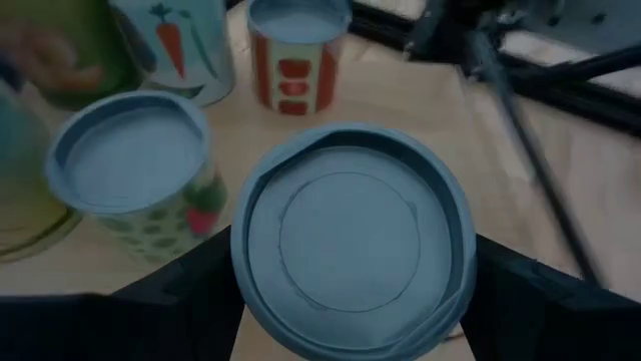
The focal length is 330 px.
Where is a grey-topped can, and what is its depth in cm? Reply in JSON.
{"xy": [132, 171], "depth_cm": 13.7}
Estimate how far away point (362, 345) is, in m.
0.082
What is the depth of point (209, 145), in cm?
14.3
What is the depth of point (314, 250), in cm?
9.1
